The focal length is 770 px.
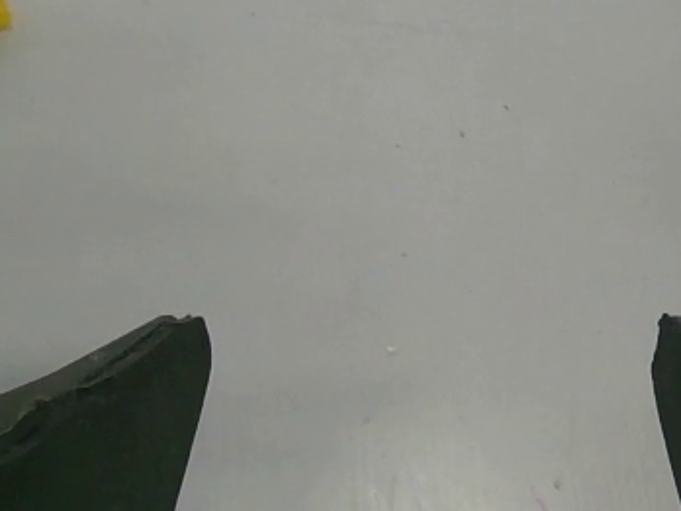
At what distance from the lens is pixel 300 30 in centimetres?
31.3

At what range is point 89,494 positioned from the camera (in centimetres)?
10.6

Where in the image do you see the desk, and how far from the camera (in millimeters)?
[445, 0], 337 millimeters

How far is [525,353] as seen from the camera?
0.972ft

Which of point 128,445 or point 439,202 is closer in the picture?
point 128,445

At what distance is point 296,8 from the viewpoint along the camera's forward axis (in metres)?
0.316

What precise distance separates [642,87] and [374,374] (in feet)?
0.639

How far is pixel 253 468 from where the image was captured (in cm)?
25.9

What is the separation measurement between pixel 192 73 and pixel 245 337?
0.337ft

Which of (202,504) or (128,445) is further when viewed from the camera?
(202,504)

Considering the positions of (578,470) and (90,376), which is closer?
(90,376)

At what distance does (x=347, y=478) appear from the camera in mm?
266

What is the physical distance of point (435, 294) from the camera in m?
0.294

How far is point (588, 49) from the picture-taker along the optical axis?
1.148 ft

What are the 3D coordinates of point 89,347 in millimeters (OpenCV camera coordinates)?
(-81, 30, 258)

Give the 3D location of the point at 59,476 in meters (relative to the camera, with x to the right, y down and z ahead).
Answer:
(-0.034, 0.027, 0.098)

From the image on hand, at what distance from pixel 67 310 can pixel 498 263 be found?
6.24 inches

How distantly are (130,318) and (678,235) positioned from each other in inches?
9.18
